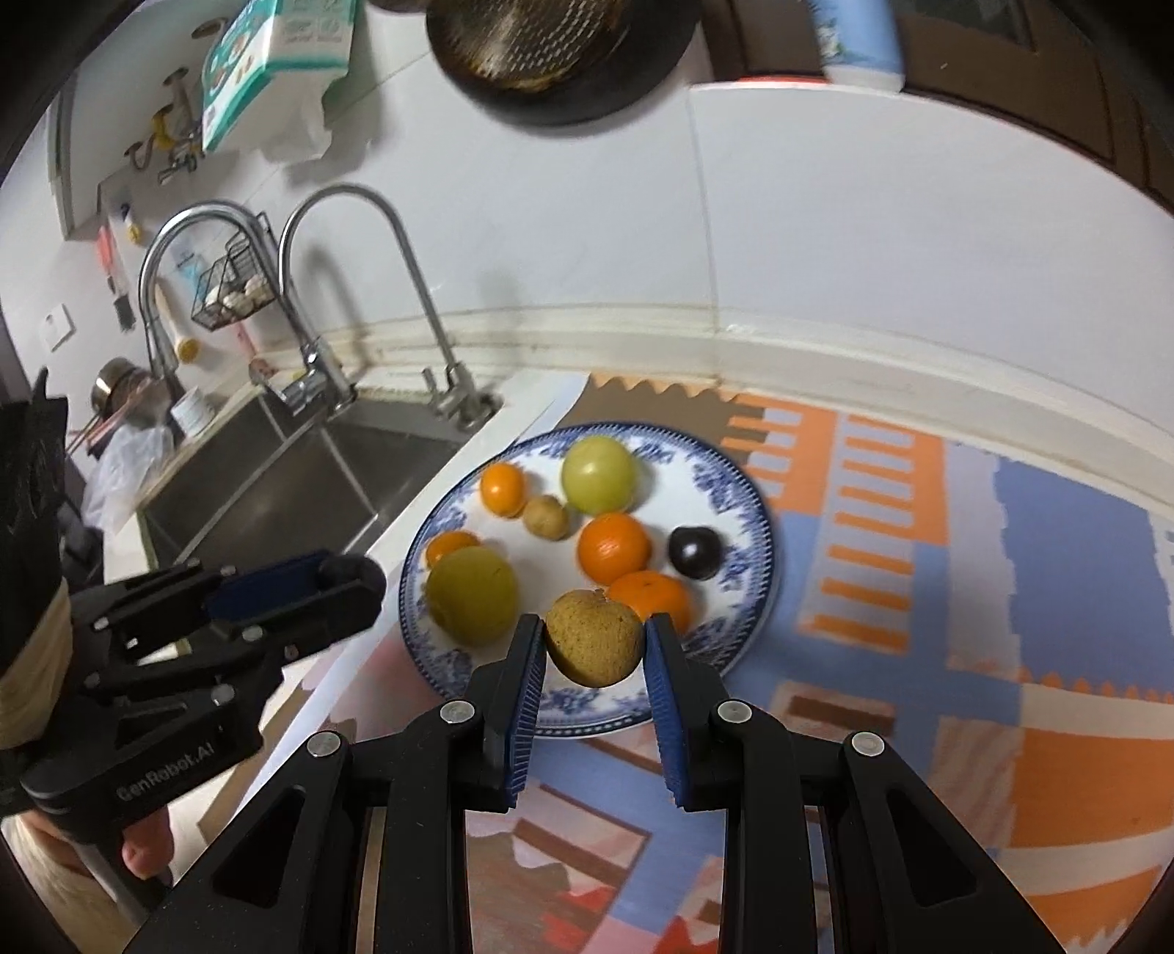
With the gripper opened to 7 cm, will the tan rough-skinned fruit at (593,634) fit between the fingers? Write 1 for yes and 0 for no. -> 1
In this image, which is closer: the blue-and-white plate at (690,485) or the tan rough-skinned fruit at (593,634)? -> The tan rough-skinned fruit is closer.
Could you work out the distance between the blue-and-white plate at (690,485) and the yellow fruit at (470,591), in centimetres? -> The distance is about 14.4 cm.
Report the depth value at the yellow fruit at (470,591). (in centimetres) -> Estimated at 20.8 cm.
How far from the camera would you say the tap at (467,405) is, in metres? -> Depth: 0.409 m.
